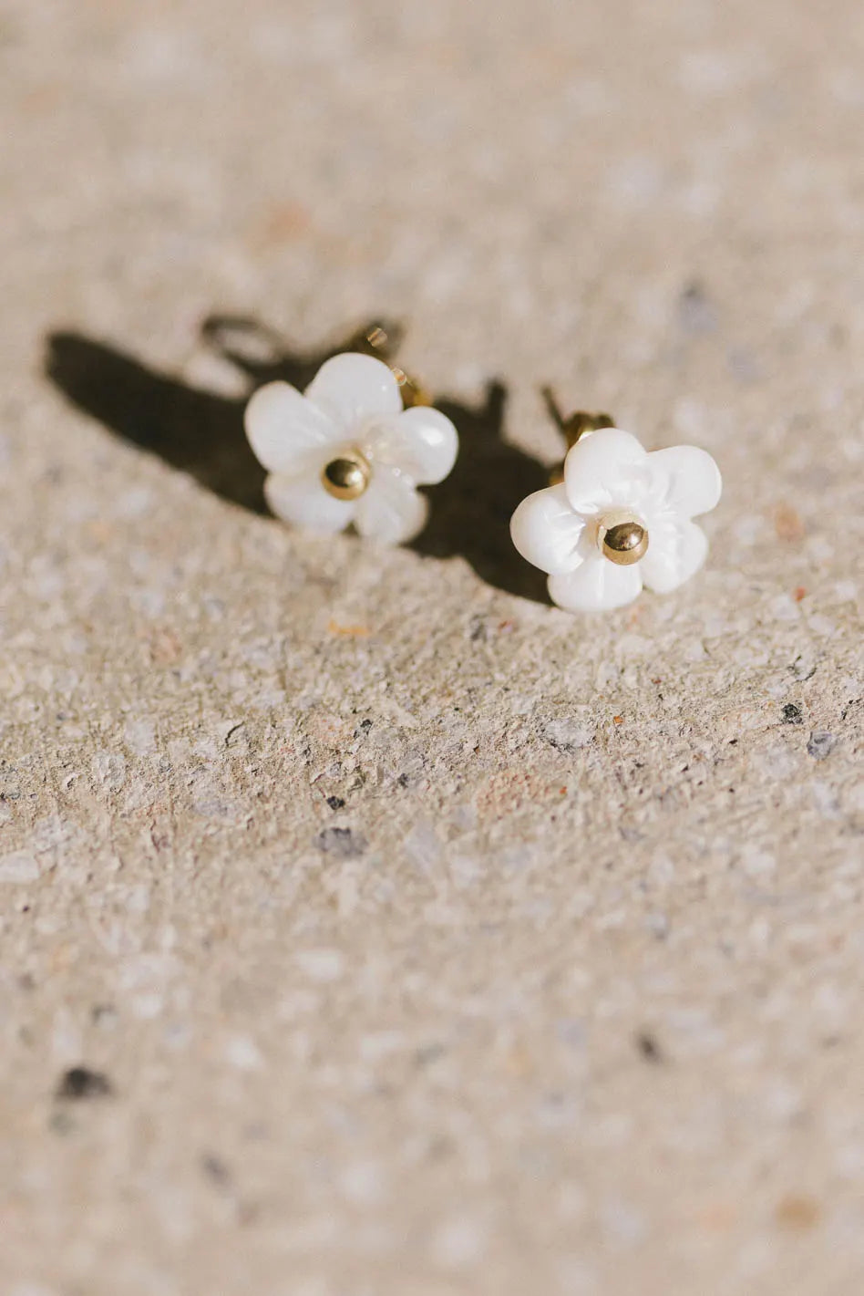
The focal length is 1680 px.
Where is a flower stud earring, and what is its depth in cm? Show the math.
Position in the image: (617, 516)
Edge pixels: (537, 565), (713, 459)
Size in pixels = √((713 - 537)² + (565 - 459)²) = 205 px
Physical size ≈ 1.1 cm
Distance = focal length · physical size / size in pixels = 1680 · 1.1 / 205 = 9.0 cm
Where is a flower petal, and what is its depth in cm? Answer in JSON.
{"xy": [354, 389], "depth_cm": 9.0}
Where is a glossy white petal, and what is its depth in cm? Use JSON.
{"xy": [285, 428], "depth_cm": 9.2}
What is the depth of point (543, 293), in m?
0.104
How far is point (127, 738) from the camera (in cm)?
9.1
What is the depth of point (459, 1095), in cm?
8.3
